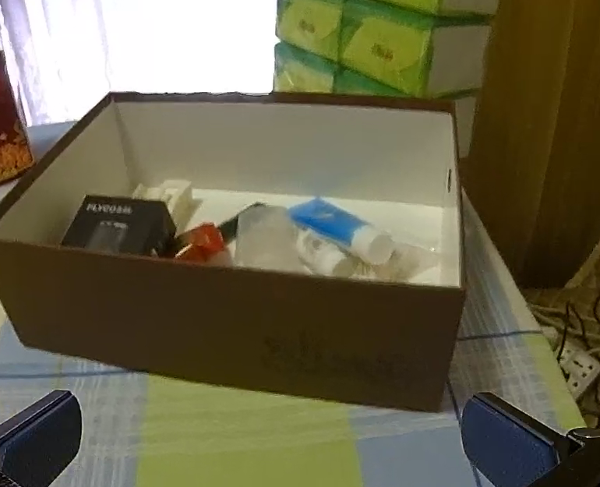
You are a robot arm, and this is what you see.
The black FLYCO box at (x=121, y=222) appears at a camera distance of 443 mm.
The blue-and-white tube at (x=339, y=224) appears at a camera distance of 486 mm.
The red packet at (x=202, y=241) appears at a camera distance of 479 mm.
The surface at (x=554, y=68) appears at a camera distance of 768 mm.
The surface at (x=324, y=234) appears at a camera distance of 488 mm.
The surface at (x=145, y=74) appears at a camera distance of 1419 mm.
